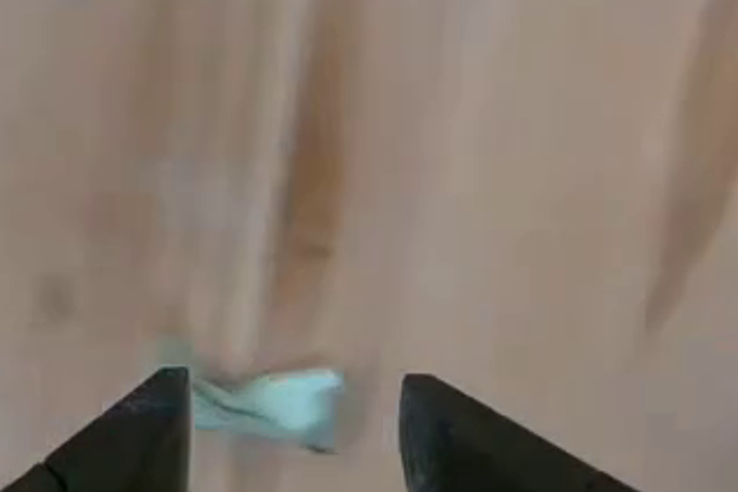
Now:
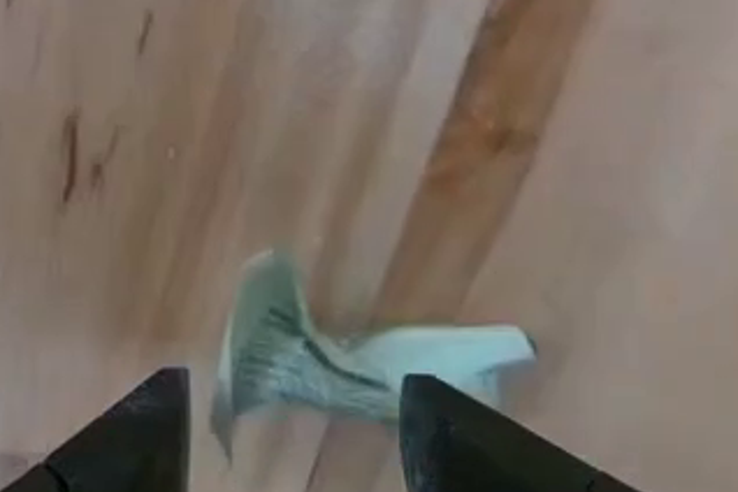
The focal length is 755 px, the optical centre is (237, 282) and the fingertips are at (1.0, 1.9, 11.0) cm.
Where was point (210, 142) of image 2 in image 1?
[129, 279]
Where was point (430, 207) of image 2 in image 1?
[271, 299]
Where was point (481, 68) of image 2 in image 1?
[289, 214]
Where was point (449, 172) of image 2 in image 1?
[281, 276]
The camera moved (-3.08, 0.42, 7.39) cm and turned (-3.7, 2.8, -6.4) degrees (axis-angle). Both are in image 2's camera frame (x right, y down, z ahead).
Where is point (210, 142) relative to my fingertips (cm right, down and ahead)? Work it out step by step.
Same point in image 1: (129, 279)
Lens distortion: small
Without the rotation = (129, 279) rotated by (3.7, -2.8, 6.4) degrees = (95, 216)
Disparity in x = 95 - 210 = -115 px
Pixels from centre = 95 - 237 = -142 px
Depth = (focal length · move right - pixels from centre · move ahead) / disparity = (755 · (-3.08) - (-142) · 7.39) / (-115) = (-2325.4 - (-1049.38)) / (-115) = -1276.02 / (-115) = 11.1 cm
Right of the camera = (x - centre x) · depth / focal length = (210 - 237) · 11.1 / 755 = -0.4 cm
Down from the camera = (y - centre y) · depth / focal length = (142 - 282) · 11.1 / 755 = -2.1 cm
Offset = (right, down, depth) - fingertips = (-0.4, -2.1, 11.1) - (1.0, 1.9, 11.0) = (-1.4, -4.0, 0.1) cm
Would closing now pinch that exact spot? no
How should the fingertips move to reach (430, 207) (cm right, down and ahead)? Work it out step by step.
Same point in image 1: (271, 299)
Lens distortion: small
Without the rotation = (271, 299) rotated by (3.7, -2.8, 6.4) degrees = (235, 252)
Disparity in x = 235 - 430 = -195 px
Pixels from centre = 235 - 237 = -2 px
Depth = (focal length · move right - pixels from centre · move ahead) / disparity = (755 · (-3.08) - (-2) · 7.39) / (-195) = (-2325.4 - (-14.78)) / (-195) = -2310.62 / (-195) = 11.8 cm
Right of the camera = (x - centre x) · depth / focal length = (430 - 237) · 11.8 / 755 = 3.0 cm
Down from the camera = (y - centre y) · depth / focal length = (207 - 282) · 11.8 / 755 = -1.2 cm
Offset = (right, down, depth) - fingertips = (3.0, -1.2, 11.8) - (1.0, 1.9, 11.0) = (2.0, -3.1, 0.8) cm
Would closing now pinch that exact spot? no
